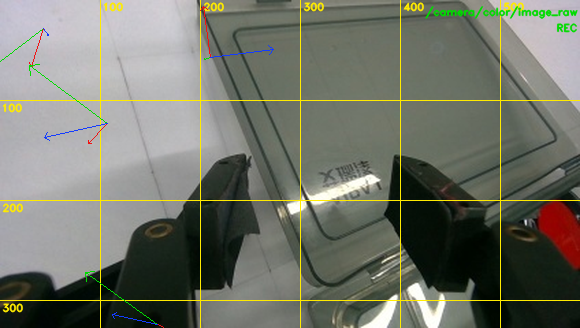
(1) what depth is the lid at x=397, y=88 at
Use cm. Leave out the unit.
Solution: 17.4
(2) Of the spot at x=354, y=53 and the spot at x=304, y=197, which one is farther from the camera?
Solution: spot at x=354, y=53
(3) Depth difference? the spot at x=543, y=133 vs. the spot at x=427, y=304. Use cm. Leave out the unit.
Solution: 7.1
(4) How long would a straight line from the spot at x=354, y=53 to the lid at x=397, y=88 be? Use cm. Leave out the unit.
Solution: 3.2
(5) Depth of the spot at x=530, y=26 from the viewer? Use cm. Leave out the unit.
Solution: 24.7
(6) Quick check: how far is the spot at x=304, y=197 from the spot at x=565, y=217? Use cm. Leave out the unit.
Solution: 16.2
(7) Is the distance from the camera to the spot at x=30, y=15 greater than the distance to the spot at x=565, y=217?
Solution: no
